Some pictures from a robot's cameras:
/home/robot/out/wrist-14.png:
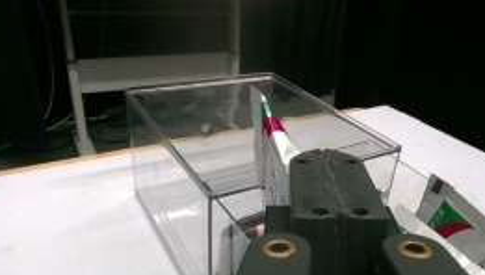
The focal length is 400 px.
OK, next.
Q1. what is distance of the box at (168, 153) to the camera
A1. 28.2 centimetres

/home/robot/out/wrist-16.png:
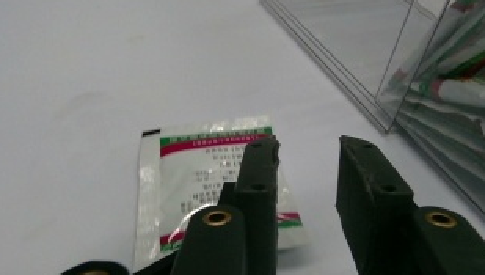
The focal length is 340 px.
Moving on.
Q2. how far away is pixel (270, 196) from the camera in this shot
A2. 7.5 centimetres

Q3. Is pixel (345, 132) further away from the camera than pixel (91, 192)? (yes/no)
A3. Yes

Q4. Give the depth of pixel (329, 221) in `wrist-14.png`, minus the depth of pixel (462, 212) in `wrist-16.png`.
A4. -8.1 centimetres

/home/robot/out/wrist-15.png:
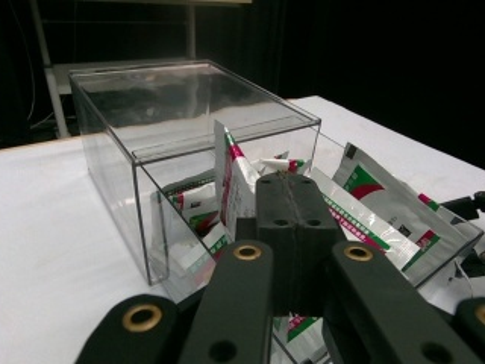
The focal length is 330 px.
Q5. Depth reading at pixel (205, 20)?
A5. 196.5 centimetres

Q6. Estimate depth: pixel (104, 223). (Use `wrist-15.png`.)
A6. 30.4 centimetres

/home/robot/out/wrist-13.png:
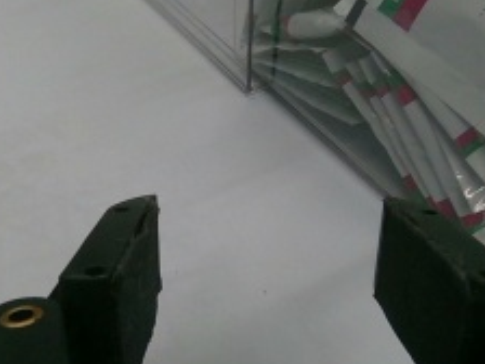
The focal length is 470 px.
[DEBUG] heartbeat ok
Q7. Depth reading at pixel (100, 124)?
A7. 22.0 centimetres

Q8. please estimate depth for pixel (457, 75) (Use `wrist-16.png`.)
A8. 16.2 centimetres

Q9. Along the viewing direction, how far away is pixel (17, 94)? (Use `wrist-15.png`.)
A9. 129.1 centimetres

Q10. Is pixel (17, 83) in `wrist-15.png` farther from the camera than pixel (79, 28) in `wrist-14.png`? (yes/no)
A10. No

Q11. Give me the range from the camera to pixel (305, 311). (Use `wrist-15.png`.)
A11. 8.2 centimetres

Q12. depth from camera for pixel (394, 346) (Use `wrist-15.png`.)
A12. 4.7 centimetres

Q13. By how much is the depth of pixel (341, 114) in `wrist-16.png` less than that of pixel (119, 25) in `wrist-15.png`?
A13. 141.1 centimetres

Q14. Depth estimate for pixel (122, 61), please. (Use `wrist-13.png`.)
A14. 25.5 centimetres

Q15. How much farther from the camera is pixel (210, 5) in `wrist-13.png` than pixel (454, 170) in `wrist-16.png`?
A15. 11.1 centimetres

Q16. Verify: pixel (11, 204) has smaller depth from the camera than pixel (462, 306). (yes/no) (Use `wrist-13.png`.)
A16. No

